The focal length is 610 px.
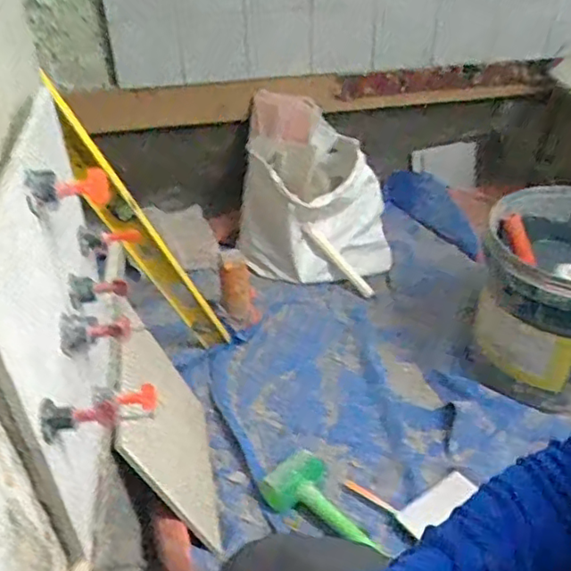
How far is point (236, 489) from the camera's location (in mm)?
1012

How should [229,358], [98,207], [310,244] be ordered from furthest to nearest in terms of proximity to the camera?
1. [310,244]
2. [229,358]
3. [98,207]

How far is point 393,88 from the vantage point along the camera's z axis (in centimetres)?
127.2

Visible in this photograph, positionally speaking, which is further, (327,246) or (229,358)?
(327,246)

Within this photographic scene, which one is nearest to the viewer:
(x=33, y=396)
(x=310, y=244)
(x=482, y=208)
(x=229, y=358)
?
(x=33, y=396)

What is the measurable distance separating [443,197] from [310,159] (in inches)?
16.56

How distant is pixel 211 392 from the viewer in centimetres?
117.3

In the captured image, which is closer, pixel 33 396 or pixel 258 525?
pixel 33 396

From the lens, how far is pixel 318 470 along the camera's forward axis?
39.50 inches

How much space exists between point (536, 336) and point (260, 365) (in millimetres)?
528

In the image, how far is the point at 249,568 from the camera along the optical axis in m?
0.670

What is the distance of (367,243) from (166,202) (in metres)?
0.566

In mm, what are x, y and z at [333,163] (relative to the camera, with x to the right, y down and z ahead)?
(114, -290, 1451)

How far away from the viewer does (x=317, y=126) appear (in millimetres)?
1397

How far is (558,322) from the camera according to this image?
1.001 metres

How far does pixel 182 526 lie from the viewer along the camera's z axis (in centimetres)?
85.5

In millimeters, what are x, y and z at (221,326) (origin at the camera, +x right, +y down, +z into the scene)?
(-128, 83, 1222)

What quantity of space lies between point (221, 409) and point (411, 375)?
38.0 centimetres

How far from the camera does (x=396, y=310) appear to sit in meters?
1.431

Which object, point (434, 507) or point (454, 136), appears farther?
point (454, 136)

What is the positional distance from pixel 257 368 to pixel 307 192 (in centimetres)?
47.3

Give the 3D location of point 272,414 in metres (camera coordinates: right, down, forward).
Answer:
(-0.025, 0.245, 1.155)

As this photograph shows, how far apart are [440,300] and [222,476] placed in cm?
68.4
